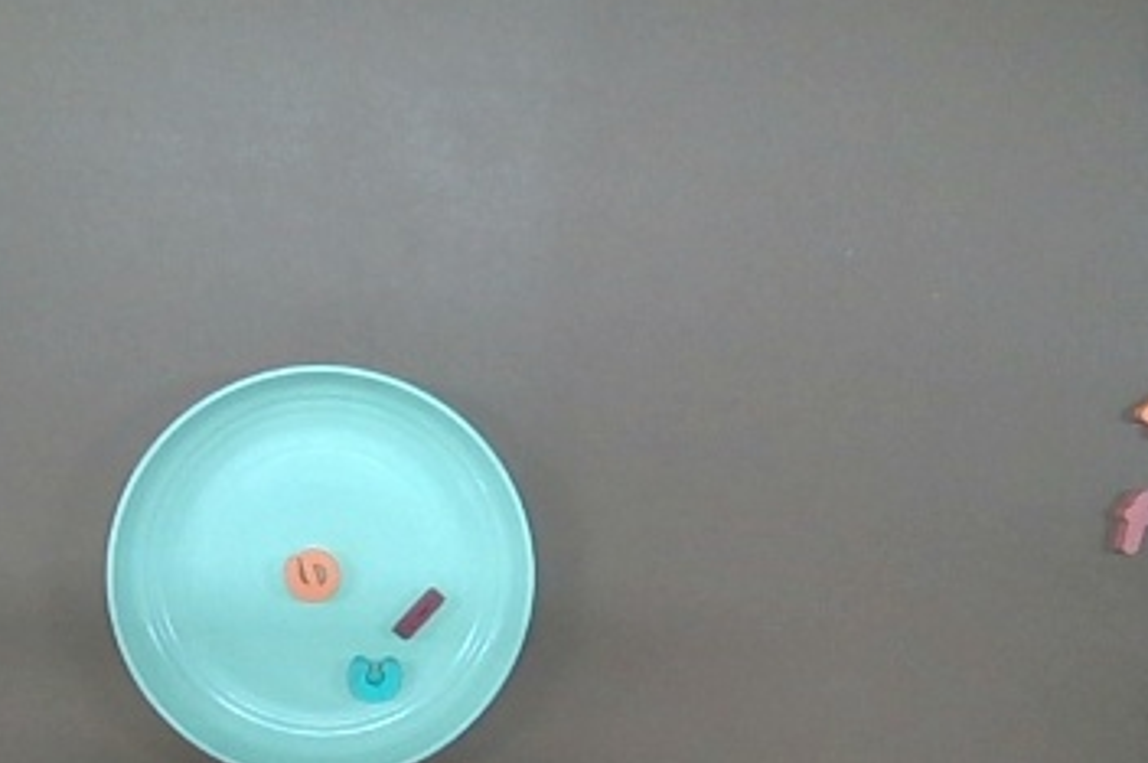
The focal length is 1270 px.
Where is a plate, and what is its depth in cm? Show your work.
Location: (275, 663)
Opposite edges: (109, 575), (533, 575)
Size in the image = 533 − 109 = 424 px
Physical size ≈ 19.7 cm
Depth = focal length × physical size ÷ size in the image = 1270 × 19.7 ÷ 424 = 59.0 cm
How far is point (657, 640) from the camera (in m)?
0.629
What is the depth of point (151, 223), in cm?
58.5
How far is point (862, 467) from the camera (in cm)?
62.4
